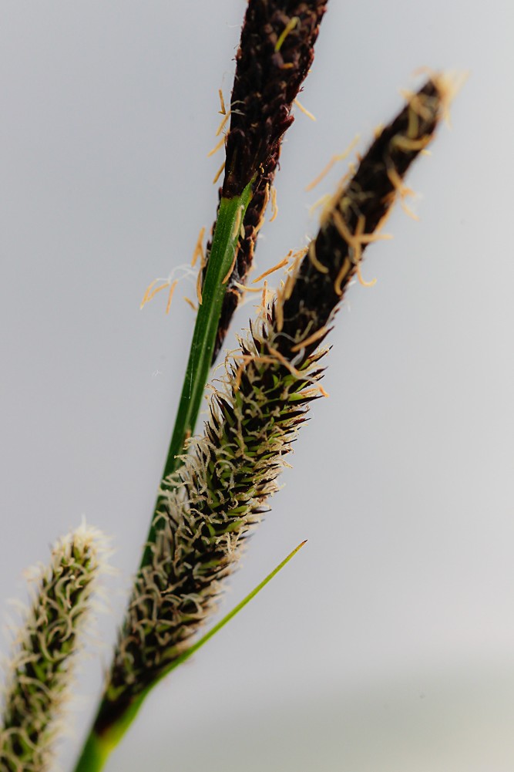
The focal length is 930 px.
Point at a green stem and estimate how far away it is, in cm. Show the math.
Position in the image: (206, 332)
Endpoints: (141, 567), (252, 180)
Size in pixels = √((252 − 141)² + (567 − 180)²) = 403 px
Real size ≈ 2.4 cm
Depth = focal length × real size / size in pixels = 930 × 2.4 / 403 = 5.5 cm
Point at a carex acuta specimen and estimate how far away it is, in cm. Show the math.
Position in the image: (257, 419)
Endpoints: (99, 733), (428, 80)
Size in pixels = √((428 − 99)² + (733 − 80)²) = 731 px
Real size ≈ 4.4 cm
Depth = focal length × real size / size in pixels = 930 × 4.4 / 731 = 5.6 cm
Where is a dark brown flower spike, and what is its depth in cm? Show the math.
Position in the image: (356, 222)
Endpoints: (280, 349), (439, 76)
Size in pixels = √((439 − 280)² + (349 − 76)²) = 316 px
Real size ≈ 1.6 cm
Depth = focal length × real size / size in pixels = 930 × 1.6 / 316 = 4.7 cm
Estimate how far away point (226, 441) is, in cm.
5.5
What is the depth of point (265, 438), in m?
0.054
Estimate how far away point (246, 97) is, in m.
0.052
